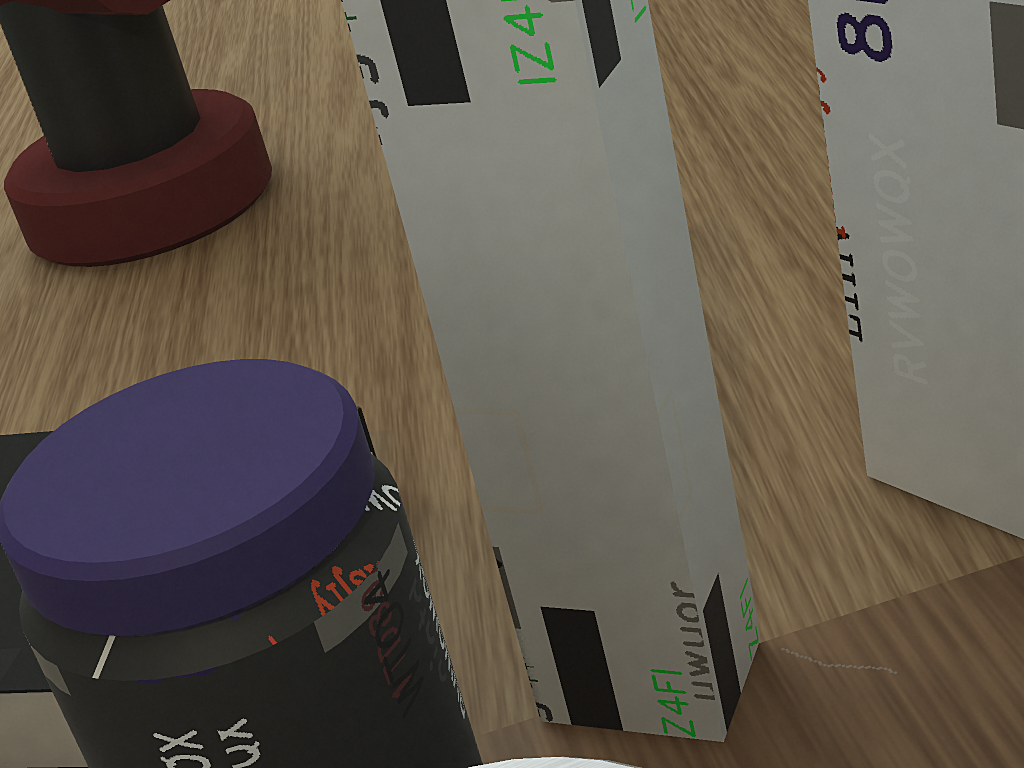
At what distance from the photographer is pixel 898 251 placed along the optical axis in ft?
1.280

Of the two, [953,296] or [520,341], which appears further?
[953,296]

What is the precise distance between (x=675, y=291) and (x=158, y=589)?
132 millimetres

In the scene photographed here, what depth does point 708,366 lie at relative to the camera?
0.353 m

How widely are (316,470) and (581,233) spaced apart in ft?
0.256

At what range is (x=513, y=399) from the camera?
334 mm

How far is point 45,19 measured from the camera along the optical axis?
0.646m

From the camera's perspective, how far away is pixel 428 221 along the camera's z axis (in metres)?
0.317

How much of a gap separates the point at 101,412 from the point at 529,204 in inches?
3.46

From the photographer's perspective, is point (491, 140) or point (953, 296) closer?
point (491, 140)

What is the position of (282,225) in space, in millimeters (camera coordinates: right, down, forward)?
(-97, -67, 678)

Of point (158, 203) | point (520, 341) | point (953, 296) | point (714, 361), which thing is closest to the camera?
point (520, 341)

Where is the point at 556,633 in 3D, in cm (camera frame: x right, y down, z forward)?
(1.0, 5.7, 36.8)

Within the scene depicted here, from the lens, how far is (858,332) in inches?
16.37

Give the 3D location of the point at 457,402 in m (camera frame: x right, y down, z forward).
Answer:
(-0.011, 0.004, 0.340)

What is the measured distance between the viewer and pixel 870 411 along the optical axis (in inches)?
16.83

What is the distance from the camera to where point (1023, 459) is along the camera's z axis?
0.392 metres

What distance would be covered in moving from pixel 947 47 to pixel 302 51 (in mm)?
575

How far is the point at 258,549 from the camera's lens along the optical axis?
24.9 cm

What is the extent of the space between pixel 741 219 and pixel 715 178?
40 mm

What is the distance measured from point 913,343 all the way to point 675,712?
0.111m

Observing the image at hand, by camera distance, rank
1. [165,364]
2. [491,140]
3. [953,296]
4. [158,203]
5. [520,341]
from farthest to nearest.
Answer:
[158,203]
[165,364]
[953,296]
[520,341]
[491,140]

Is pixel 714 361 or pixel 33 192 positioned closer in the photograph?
pixel 714 361
